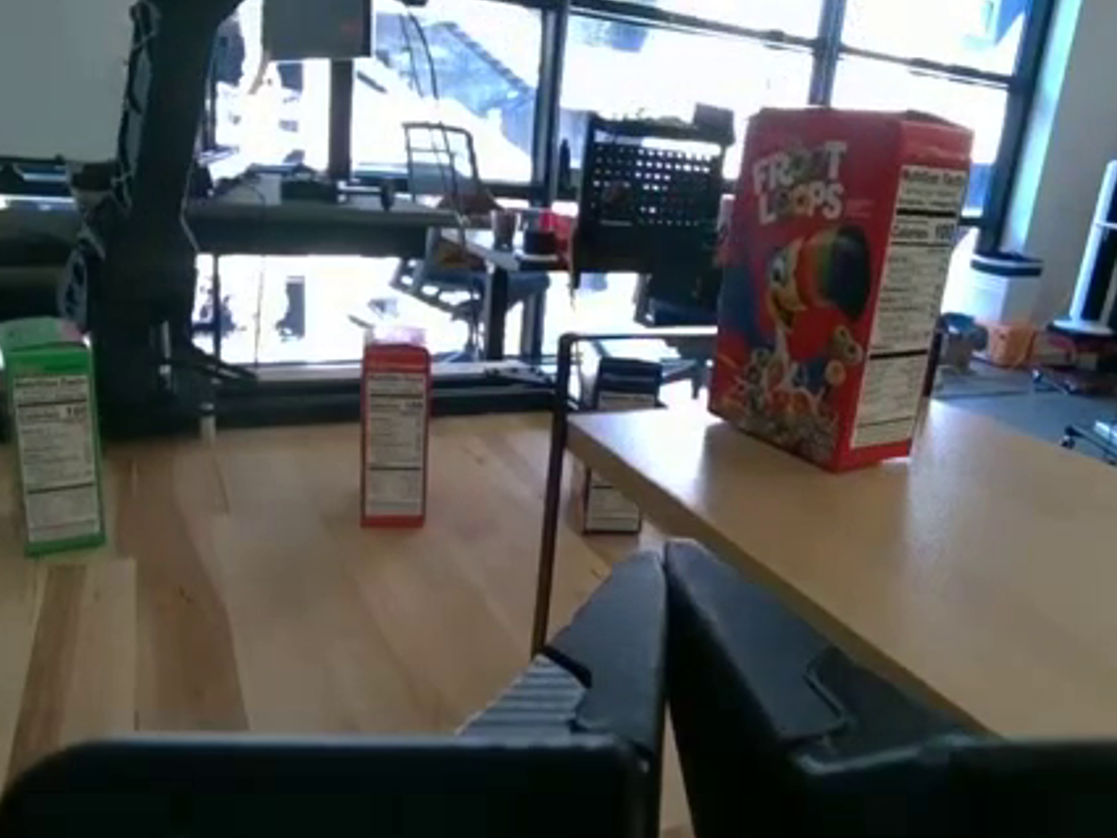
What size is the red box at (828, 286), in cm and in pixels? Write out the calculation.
True size ≈ 12.1 cm
Endpoints: (794, 453), (865, 114)
Apparent size = √((865 - 794)² + (453 - 114)²) = 346 px
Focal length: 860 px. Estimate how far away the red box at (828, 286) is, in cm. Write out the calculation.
Depth = focal length · true size / apparent size = 860 · 12.1 / 346 = 30.1 cm
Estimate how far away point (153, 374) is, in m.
0.678
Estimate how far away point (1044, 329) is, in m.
4.717
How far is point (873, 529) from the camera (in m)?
0.259
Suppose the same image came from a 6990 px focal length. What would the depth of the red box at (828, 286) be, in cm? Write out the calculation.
Depth = focal length · true size / apparent size = 6990 · 12.1 / 346 = 244.4 cm
